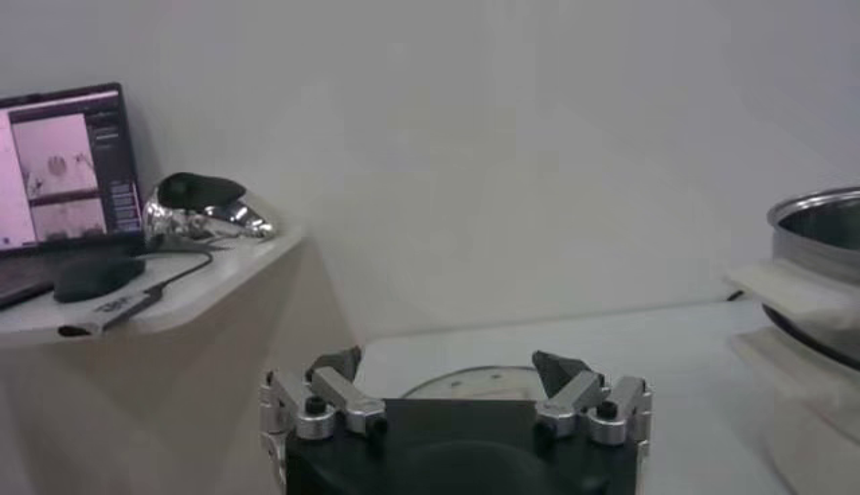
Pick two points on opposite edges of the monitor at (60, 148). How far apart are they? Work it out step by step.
Real span ≈ 22.8 cm
Endpoints: (53, 92), (72, 242)
Apparent span = √((72 − 53)² + (242 − 92)²) = 151 px
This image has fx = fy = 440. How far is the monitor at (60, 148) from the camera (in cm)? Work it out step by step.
Depth = focal length × real span / apparent span = 440 × 22.8 / 151 = 66.4 cm
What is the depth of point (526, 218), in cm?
67.7
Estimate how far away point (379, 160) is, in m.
0.67
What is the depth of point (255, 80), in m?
0.65
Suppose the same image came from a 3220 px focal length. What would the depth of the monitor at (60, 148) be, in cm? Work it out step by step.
Depth = focal length × real span / apparent span = 3220 × 22.8 / 151 = 486.2 cm
